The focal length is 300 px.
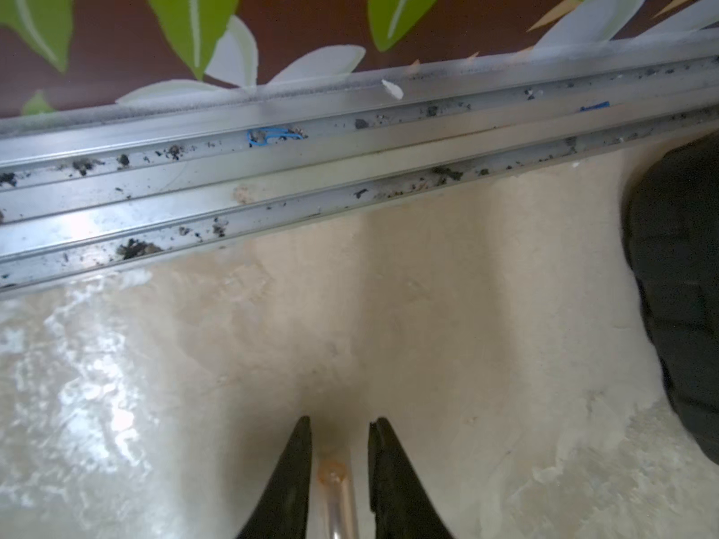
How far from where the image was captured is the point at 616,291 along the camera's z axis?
12.6 cm

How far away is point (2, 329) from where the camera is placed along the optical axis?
72mm

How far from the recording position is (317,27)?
0.370ft

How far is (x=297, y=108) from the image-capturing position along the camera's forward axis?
0.454 ft

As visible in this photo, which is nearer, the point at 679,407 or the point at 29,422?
the point at 29,422

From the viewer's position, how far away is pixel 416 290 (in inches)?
4.05

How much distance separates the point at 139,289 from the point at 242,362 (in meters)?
0.034

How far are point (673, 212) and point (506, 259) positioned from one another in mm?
70

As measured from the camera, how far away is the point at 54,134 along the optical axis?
106 mm

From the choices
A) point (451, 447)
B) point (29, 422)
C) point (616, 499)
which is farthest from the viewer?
point (616, 499)

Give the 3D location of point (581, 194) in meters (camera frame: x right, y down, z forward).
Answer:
(0.086, -0.027, 0.123)

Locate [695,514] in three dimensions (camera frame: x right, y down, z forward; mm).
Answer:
(142, 97, 138)

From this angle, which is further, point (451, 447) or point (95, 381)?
point (451, 447)

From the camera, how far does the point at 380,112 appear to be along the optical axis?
0.484 feet

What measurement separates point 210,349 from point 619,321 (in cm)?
15.2

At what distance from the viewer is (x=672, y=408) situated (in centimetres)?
13.4

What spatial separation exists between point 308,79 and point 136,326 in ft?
0.392
